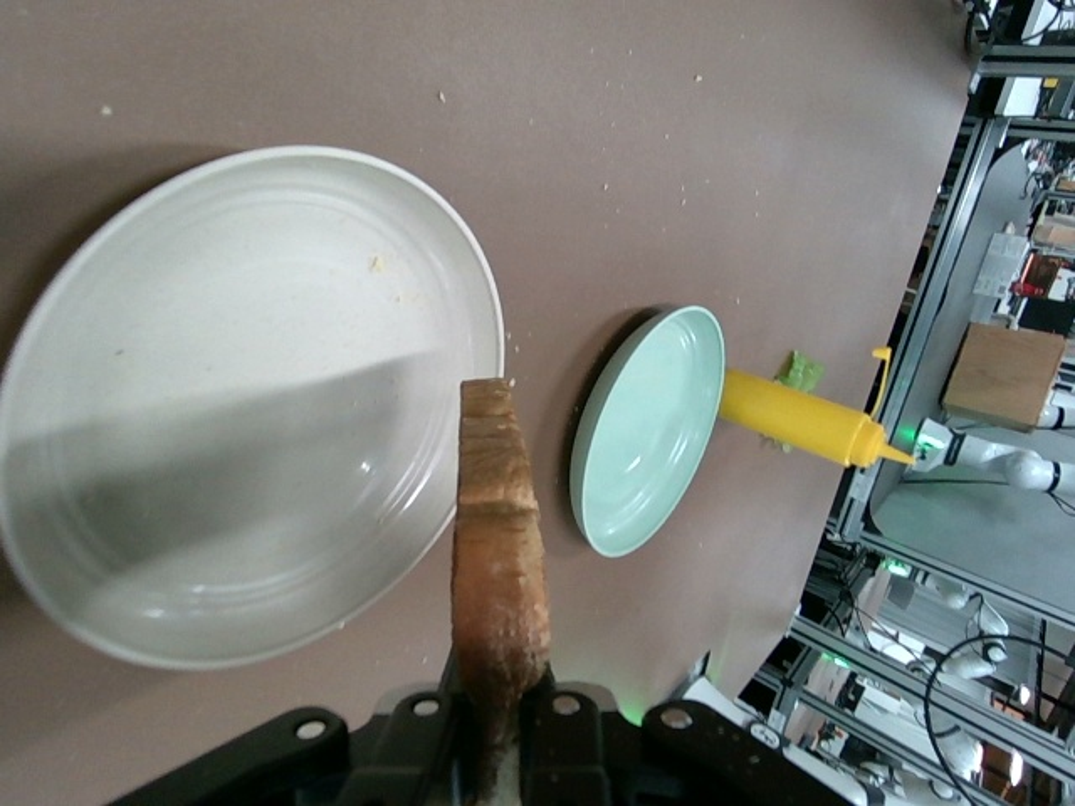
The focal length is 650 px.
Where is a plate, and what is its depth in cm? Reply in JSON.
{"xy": [229, 395], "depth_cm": 23.4}
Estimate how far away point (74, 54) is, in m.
0.177
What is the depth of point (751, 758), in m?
0.100
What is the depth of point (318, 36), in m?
0.226
